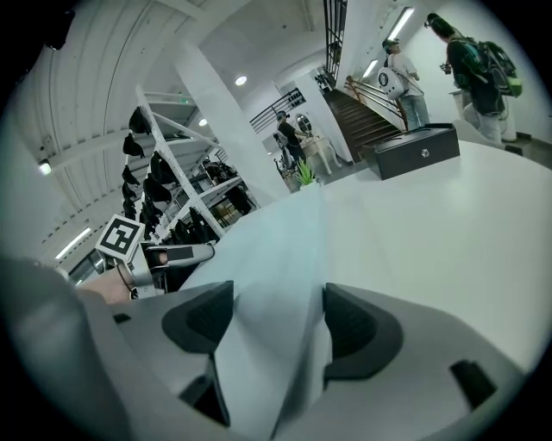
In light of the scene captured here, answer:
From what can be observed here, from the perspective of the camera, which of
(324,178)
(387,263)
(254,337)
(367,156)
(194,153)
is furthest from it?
(324,178)

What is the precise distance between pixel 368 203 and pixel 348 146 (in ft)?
9.053

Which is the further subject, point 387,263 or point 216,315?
point 387,263

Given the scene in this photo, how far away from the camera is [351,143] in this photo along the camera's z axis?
220.5cm

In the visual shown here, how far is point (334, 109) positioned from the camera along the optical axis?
1.969 metres

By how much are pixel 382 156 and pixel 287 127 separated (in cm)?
280.2

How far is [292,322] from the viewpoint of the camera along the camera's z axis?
63 millimetres

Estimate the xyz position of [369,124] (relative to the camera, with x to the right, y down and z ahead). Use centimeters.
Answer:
(229.8, -243.6, 245.1)

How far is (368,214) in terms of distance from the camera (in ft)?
0.679

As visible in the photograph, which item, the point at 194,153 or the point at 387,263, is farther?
the point at 194,153

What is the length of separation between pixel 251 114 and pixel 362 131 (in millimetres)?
4600

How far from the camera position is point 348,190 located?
12.78 inches

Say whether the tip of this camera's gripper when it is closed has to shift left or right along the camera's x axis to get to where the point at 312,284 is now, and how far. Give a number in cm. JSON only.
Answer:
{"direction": "right", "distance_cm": 3.0}

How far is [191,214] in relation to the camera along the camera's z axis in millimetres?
712

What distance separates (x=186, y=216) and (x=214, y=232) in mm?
276

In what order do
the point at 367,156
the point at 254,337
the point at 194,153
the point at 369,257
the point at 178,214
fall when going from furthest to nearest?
1. the point at 194,153
2. the point at 178,214
3. the point at 367,156
4. the point at 369,257
5. the point at 254,337

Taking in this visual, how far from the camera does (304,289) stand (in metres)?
0.080

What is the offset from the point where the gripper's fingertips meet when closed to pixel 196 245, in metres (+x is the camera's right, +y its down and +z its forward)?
(-0.131, -0.010, 0.088)

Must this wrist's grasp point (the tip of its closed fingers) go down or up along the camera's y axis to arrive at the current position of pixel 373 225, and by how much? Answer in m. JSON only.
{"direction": "up", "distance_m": 0.045}

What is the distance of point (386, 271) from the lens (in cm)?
11.5

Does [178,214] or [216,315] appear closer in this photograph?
[216,315]

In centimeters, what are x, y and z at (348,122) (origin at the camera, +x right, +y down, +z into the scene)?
(188.5, -263.4, 276.7)

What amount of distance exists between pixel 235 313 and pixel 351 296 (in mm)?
83

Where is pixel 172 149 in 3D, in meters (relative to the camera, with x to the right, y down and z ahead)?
(-0.748, -0.503, 0.703)

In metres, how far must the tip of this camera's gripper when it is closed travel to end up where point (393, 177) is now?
0.351

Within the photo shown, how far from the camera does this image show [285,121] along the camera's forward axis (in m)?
2.502

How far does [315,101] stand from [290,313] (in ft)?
11.536
